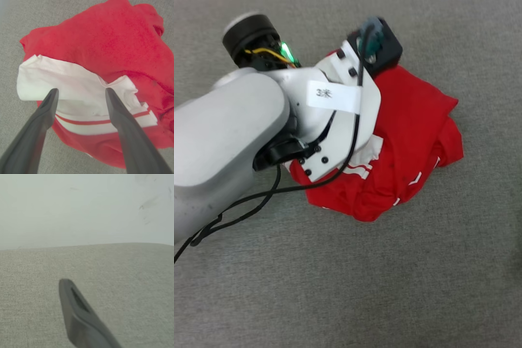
1. What's the z-distance of the wall near 0,187 from the camera?
Options: 9in | 19in
19in
2. Distance of point 142,304 from the lens?
Options: 11in | 5in
11in
3. Compute the depth of point 35,224 in camera coordinates.
Options: 92in | 22in | 190in | 45in
22in
